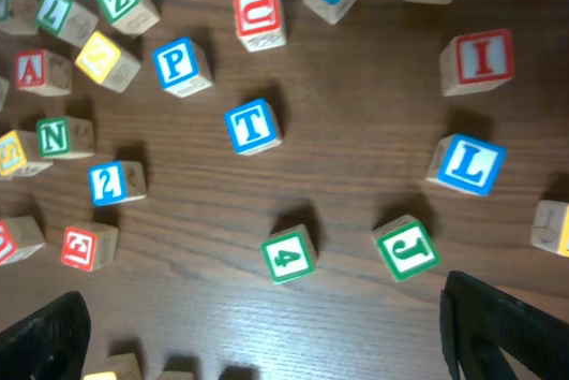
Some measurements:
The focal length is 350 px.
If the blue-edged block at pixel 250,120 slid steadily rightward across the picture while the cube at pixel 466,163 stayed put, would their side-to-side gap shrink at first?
yes
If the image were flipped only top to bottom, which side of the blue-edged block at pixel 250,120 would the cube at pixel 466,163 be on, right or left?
right
